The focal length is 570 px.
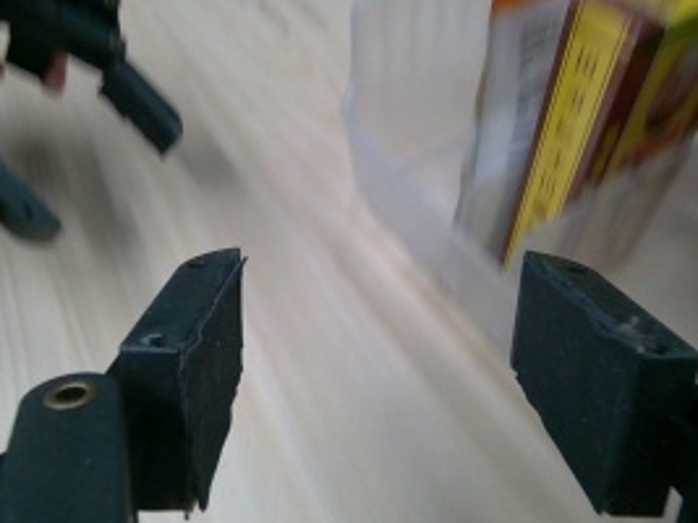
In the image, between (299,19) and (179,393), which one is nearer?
(179,393)

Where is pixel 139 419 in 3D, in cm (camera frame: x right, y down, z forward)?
(-2.6, 1.9, 6.9)

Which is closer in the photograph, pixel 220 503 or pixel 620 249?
pixel 220 503

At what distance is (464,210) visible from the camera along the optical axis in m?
0.208

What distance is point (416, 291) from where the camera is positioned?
0.808ft

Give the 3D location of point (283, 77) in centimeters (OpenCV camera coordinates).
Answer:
(-4.1, -11.5, 34.9)

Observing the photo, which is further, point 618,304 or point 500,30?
point 500,30

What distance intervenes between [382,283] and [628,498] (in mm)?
175

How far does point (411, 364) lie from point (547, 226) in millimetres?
76

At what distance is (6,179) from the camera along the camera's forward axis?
18.6cm

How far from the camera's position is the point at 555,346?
8.9 cm

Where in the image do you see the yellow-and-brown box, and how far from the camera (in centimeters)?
(568, 132), 17.4 centimeters

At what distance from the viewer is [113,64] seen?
229mm

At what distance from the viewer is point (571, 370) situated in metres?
0.085

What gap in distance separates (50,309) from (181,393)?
0.683 ft

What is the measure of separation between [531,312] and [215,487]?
0.145m

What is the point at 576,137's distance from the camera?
0.565ft

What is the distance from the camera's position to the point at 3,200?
18.4 centimetres
